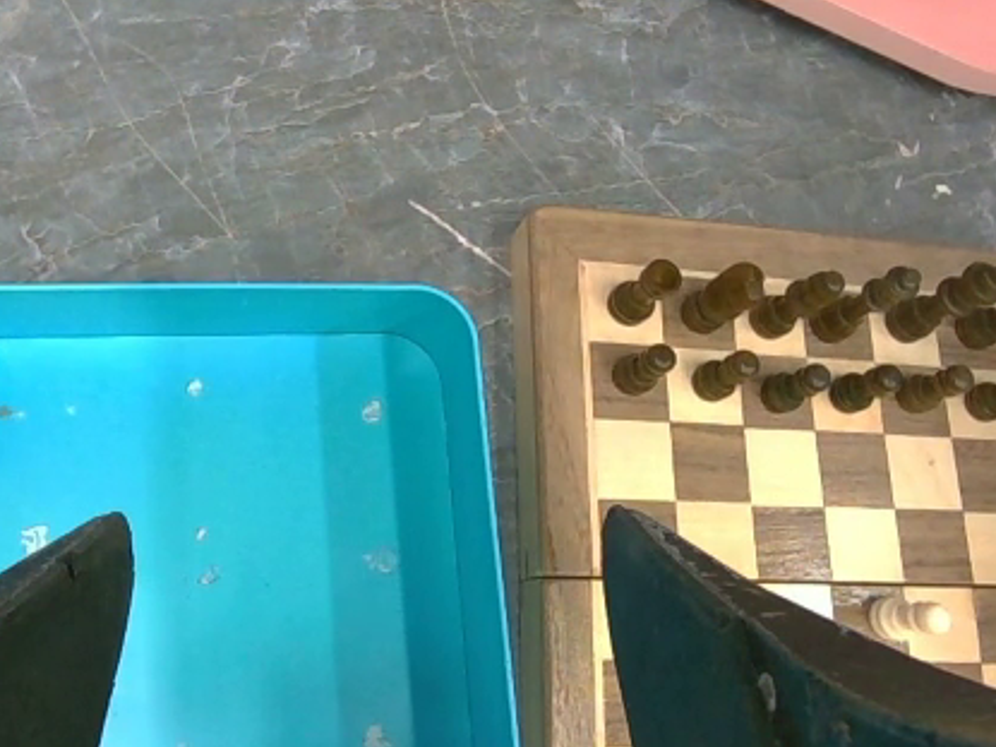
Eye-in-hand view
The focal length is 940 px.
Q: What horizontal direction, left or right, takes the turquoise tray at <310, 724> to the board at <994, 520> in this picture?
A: right
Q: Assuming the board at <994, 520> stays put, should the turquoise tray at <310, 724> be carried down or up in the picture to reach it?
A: up
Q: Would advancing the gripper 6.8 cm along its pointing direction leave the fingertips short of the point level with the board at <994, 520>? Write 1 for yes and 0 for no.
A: 1
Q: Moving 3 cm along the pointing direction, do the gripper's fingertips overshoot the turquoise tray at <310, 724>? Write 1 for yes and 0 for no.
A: 0
